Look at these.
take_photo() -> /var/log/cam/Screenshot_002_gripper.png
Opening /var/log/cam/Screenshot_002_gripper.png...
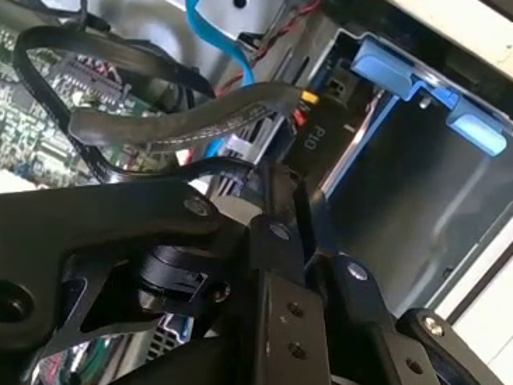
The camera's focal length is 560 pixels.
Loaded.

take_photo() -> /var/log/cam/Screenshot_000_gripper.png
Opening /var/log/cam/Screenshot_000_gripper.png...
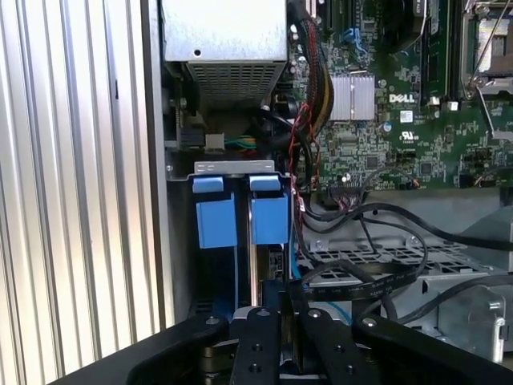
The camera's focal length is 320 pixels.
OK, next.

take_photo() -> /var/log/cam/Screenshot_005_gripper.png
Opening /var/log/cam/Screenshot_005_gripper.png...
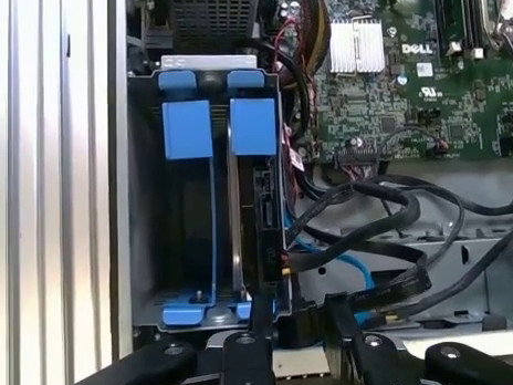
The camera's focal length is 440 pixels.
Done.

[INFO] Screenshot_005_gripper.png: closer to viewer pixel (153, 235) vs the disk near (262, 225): The disk near (262, 225).
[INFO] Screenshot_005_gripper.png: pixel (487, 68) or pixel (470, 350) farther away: Pixel (487, 68).
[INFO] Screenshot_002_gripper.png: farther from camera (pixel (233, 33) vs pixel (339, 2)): Pixel (233, 33).
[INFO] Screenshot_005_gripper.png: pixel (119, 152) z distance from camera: 18.3 cm.
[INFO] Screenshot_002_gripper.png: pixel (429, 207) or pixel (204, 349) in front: Pixel (204, 349).
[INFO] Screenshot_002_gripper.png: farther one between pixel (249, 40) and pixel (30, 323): Pixel (249, 40).
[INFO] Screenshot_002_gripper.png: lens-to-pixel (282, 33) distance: 19.5 cm.
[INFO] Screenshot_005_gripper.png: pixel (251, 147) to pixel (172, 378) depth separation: 10.1 cm.
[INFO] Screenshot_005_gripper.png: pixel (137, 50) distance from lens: 20.7 cm.
